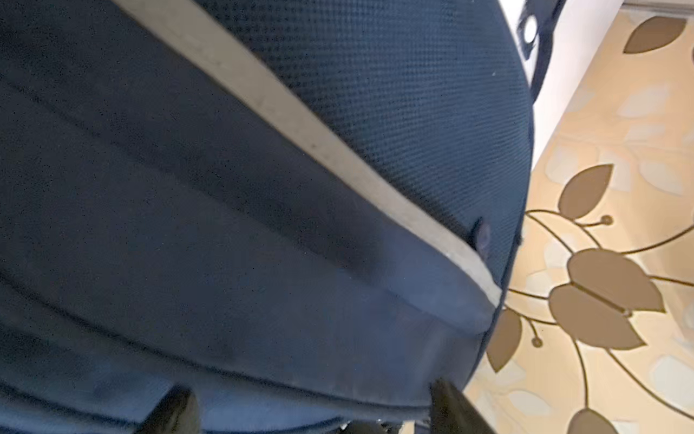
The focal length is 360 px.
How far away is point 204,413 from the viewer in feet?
0.360

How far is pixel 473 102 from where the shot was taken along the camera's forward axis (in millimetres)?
140

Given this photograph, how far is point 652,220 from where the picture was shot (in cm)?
63.0

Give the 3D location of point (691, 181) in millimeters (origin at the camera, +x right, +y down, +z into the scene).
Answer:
(534, -54, 610)

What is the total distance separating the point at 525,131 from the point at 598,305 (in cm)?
59.5

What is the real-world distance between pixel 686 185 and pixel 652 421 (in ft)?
1.116

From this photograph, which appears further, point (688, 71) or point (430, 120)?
point (688, 71)

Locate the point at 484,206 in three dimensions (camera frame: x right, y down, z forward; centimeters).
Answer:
(6.2, -0.5, 17.1)

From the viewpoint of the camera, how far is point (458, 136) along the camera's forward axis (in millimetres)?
139

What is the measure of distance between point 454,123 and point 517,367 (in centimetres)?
68.9

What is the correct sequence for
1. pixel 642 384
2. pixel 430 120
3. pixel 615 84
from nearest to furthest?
pixel 430 120 → pixel 642 384 → pixel 615 84

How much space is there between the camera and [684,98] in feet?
2.062

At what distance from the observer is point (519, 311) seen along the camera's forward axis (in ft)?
2.335

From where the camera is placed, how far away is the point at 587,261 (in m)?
0.668

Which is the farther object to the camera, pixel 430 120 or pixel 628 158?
pixel 628 158

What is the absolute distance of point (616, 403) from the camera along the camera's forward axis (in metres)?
0.621

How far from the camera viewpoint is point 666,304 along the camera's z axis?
60.5 centimetres

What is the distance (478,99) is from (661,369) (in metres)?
0.670

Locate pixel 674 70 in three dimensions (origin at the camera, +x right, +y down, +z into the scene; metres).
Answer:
(0.543, -0.231, 0.639)

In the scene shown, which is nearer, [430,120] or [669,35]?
[430,120]

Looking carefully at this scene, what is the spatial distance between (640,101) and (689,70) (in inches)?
2.89

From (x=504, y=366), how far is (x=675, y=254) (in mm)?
316

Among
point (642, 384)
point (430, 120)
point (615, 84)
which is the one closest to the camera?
point (430, 120)
